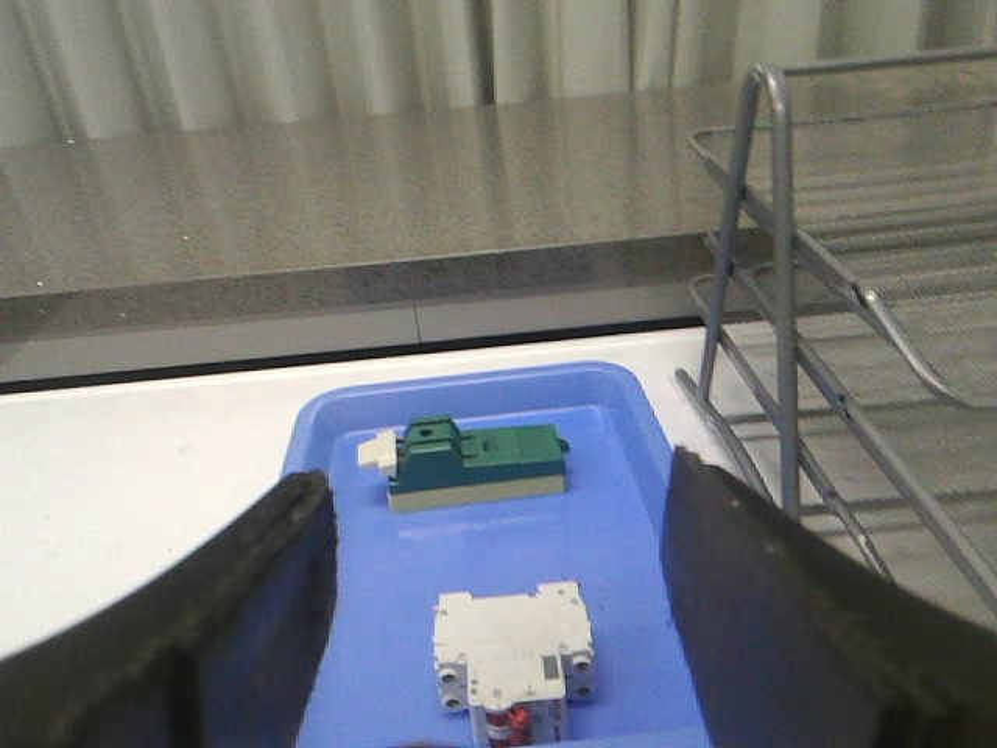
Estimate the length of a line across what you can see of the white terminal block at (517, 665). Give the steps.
Physical span ≈ 7.5 cm
Edge pixels: (437, 674), (592, 658)
Span in the image = √((592 − 437)² + (674 − 658)²) = 156 px
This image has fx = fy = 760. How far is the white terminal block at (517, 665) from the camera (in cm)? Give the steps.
Depth = focal length × physical span / span in the image = 760 × 7.5 / 156 = 36.5 cm
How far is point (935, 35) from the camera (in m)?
1.264
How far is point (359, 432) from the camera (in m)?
0.601
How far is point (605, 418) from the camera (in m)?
0.594
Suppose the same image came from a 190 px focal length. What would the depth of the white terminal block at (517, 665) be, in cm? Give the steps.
Depth = focal length × physical span / span in the image = 190 × 7.5 / 156 = 9.1 cm
